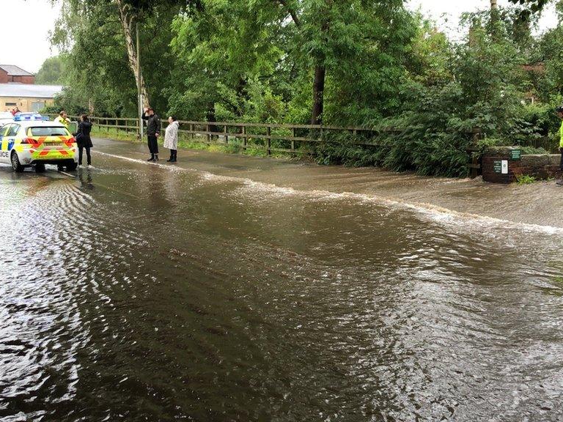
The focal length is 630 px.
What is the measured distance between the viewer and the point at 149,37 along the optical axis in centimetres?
3600

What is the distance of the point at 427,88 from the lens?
16553 millimetres

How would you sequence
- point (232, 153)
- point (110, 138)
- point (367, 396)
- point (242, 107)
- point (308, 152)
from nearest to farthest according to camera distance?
point (367, 396) < point (308, 152) < point (232, 153) < point (242, 107) < point (110, 138)

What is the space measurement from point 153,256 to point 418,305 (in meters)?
3.44

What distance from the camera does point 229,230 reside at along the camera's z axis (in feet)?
30.6

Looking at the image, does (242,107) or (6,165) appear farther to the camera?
(242,107)

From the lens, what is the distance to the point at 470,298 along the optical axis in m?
5.80

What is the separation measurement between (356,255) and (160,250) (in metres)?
2.46

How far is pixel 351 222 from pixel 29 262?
4.77 meters

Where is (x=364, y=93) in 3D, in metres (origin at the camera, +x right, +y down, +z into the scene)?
(2.41, -3.41, 18.36)

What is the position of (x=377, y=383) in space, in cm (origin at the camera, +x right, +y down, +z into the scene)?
(62, 111, 407)

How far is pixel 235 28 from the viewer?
830 inches

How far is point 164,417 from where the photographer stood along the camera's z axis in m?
3.64

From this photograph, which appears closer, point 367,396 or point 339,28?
point 367,396

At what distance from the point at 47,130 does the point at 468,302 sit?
15.6 meters

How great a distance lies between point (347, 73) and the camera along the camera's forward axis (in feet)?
58.2

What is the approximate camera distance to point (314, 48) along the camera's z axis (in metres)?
17.3

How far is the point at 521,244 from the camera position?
8.05m

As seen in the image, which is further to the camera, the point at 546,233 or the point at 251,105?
the point at 251,105

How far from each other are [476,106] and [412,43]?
200 inches

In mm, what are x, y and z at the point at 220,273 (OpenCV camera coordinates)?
(-661, 676, 6814)

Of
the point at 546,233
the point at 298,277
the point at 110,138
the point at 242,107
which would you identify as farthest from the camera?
the point at 110,138

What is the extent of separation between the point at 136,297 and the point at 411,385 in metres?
2.96
